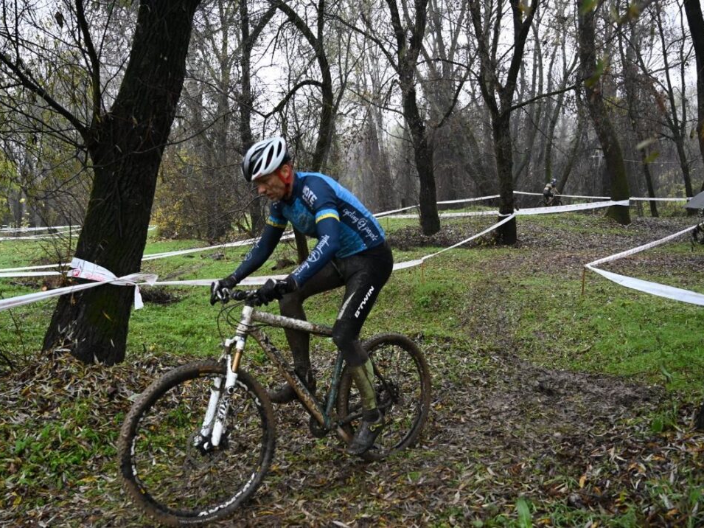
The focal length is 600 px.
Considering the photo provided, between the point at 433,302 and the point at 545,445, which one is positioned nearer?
the point at 545,445

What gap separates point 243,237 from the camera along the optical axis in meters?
14.1

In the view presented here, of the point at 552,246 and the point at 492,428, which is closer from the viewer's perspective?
the point at 492,428

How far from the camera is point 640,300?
28.2 ft

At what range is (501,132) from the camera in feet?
48.4

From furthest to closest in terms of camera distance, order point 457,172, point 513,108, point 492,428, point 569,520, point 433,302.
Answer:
point 457,172 → point 513,108 → point 433,302 → point 492,428 → point 569,520

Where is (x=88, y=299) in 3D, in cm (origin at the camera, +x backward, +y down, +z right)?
(-546, 32, -242)

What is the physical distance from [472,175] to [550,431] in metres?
24.8

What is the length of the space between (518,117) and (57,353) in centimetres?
3902

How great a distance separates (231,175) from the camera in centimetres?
1210

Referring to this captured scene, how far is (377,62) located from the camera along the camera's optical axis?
2986 cm

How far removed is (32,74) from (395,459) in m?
4.75

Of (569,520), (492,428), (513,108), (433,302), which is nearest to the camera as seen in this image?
(569,520)

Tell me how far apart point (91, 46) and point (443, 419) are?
15.1 ft

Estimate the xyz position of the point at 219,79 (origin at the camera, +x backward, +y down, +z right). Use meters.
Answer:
(-12.40, -3.83, -2.76)

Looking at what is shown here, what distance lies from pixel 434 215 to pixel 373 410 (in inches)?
491

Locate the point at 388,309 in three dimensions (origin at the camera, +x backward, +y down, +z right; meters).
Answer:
(-9.93, 0.75, 0.60)

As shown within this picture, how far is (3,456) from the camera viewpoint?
4177 millimetres

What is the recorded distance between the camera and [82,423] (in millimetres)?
4654

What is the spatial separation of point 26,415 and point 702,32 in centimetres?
1426

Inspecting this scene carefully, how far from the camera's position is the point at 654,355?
6535 mm

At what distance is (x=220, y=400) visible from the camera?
3.68 meters
